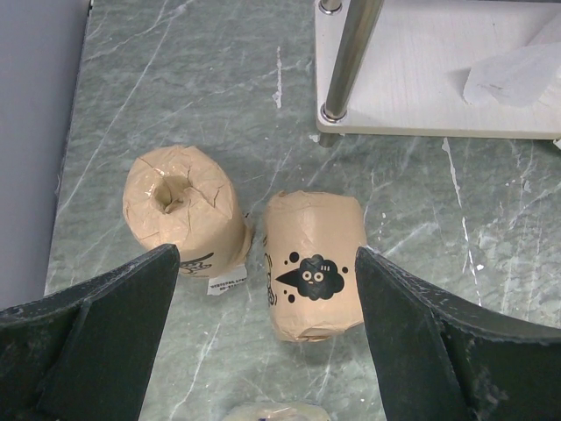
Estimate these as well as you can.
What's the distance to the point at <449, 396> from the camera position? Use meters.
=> 0.075 m
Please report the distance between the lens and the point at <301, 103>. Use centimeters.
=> 47.2 cm
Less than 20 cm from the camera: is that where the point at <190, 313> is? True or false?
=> false
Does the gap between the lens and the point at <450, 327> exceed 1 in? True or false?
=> true
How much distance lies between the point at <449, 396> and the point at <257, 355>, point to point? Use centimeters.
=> 32.8 cm
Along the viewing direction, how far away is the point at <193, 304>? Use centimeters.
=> 38.9 cm
